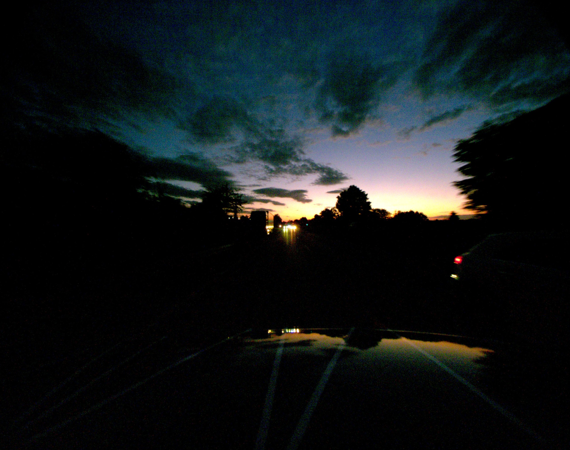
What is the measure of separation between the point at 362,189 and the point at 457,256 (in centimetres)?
6342

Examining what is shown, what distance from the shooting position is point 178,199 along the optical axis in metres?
27.2

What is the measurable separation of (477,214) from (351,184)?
134 ft

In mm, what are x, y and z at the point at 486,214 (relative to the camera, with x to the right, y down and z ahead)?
(20889, -1327, 20834)

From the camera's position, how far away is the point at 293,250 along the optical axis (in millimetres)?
13064

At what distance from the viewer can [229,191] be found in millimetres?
41966

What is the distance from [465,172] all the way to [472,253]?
79.8 ft

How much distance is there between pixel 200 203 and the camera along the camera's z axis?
39.2 metres

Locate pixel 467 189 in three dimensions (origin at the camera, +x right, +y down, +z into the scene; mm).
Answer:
(19240, -3941, 21232)

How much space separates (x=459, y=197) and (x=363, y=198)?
3719 cm

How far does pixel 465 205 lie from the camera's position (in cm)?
2141

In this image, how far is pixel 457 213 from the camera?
34178mm

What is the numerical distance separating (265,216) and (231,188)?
52.8ft

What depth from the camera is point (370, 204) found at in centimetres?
6335

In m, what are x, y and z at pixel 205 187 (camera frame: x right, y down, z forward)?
(-15.87, -7.87, 39.31)

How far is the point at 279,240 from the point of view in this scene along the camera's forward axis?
70.5 ft

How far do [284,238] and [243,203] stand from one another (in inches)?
869

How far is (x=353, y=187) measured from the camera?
60.8 metres
